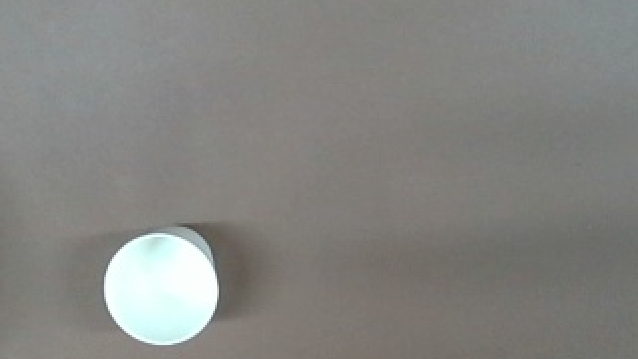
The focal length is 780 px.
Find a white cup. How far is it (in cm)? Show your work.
Location: (162, 278)
Edges: (104, 286), (218, 286)
Size in the image = 218 - 104 = 114 px
Real size ≈ 7.7 cm
Distance = focal length × real size / size in the image = 780 × 7.7 / 114 = 52.7 cm
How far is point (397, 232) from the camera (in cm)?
58.7
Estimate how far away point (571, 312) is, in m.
0.593
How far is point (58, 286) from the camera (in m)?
0.607
